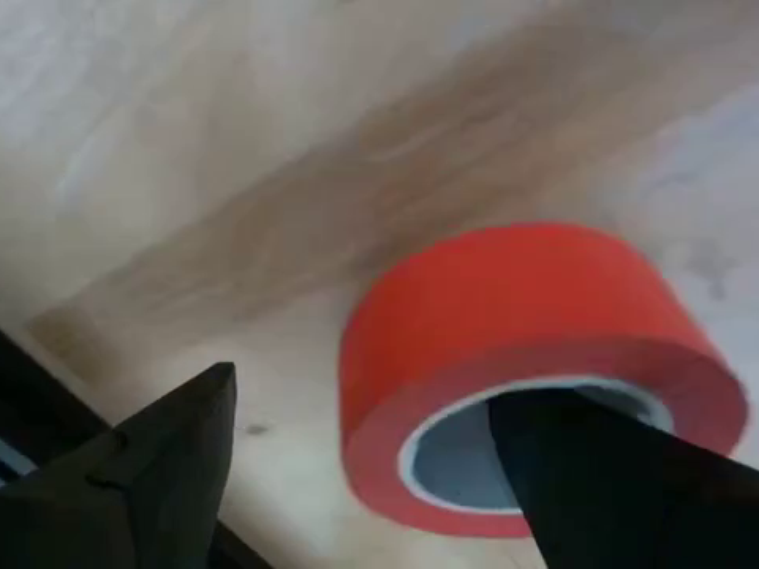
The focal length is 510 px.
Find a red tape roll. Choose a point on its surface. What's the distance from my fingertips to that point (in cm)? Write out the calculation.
Where the fingertips would meet: pixel (359, 379), depth ≈ 11.0 cm
Red tape roll: pixel (532, 307), depth ≈ 7.6 cm
Forward = object depth - fingertip depth = 7.6 - 11.0 = -3.4 cm
Right of the fingertips ≈ 2.3 cm
Down from the fingertips ≈ -1.6 cm
Distance = √(forward² + right² + down²) = √((-3.4)² + 2.3² + (-1.6)²) = 4.4 cm
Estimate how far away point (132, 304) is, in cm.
12.2
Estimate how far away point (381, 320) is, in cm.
9.4
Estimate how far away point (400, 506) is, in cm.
10.3
